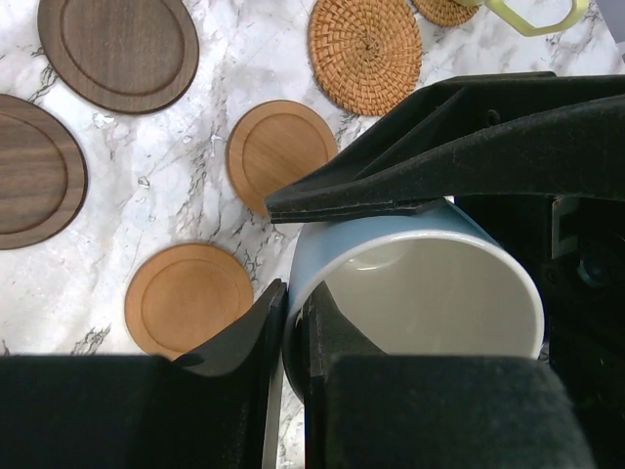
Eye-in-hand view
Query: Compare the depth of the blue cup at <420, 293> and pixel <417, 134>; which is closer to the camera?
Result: Pixel <417, 134> sits closer.
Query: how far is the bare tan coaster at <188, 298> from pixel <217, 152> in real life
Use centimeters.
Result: Around 10.7 cm.
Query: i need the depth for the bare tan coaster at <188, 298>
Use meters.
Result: 0.276 m.
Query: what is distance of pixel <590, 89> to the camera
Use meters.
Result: The depth is 0.086 m.
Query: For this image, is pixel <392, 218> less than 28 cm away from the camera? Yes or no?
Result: Yes
